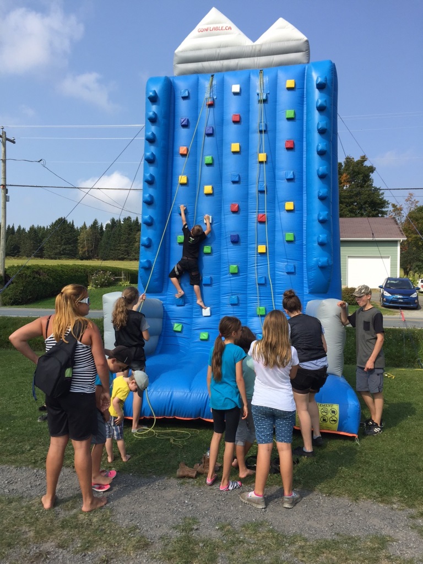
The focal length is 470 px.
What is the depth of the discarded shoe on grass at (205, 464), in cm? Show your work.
Edge pixels: (200, 461), (217, 472)
Actual size ≈ 16.4 cm
Size in pixels = √((217 − 200)² + (472 − 461)²) = 20 px
Distance = focal length × actual size / size in pixels = 470 × 16.4 / 20 = 385.4 cm
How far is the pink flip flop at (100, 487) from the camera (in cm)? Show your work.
Edge pixels: (92, 488), (110, 488)
Actual size ≈ 13.8 cm
Size in pixels = 110 − 92 = 18 px
Distance = focal length × actual size / size in pixels = 470 × 13.8 / 18 = 360.3 cm
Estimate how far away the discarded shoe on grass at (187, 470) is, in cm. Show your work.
Edge pixels: (176, 472), (197, 472)
Actual size ≈ 16.8 cm
Size in pixels = 197 − 176 = 21 px
Distance = focal length × actual size / size in pixels = 470 × 16.8 / 21 = 376.0 cm
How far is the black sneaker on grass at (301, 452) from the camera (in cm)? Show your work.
Edge pixels: (292, 450), (313, 454)
Actual size ≈ 19.2 cm
Size in pixels = √((313 − 292)² + (454 − 450)²) = 21 px
Distance = focal length × actual size / size in pixels = 470 × 19.2 / 21 = 429.7 cm
